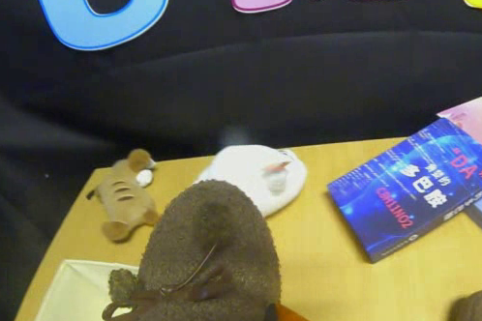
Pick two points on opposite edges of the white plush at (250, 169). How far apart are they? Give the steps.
True size ≈ 15.3 cm
Edge pixels: (217, 153), (298, 193)
Size in the image = sqrt((298 - 217)^2 + (193 - 153)^2) = 90 px
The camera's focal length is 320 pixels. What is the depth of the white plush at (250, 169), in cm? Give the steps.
Depth = focal length * true size / size in the image = 320 * 15.3 / 90 = 54.4 cm
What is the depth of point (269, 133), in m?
0.768
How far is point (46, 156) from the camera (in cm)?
82.1
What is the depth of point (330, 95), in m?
0.687
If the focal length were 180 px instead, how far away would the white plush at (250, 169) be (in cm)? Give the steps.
Depth = focal length * true size / size in the image = 180 * 15.3 / 90 = 30.6 cm
